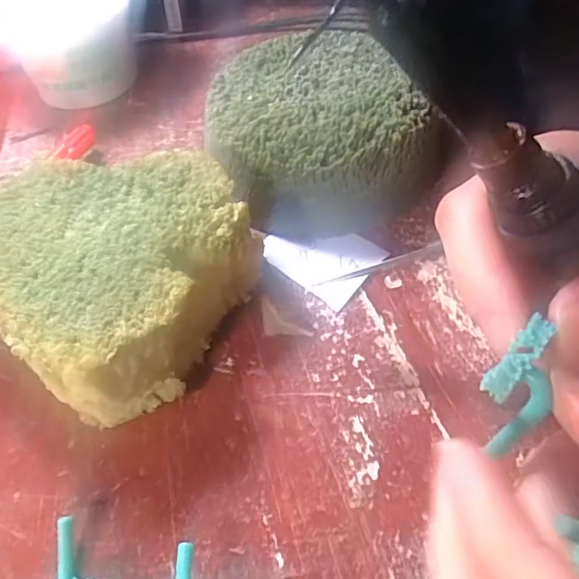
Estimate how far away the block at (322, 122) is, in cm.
23.3
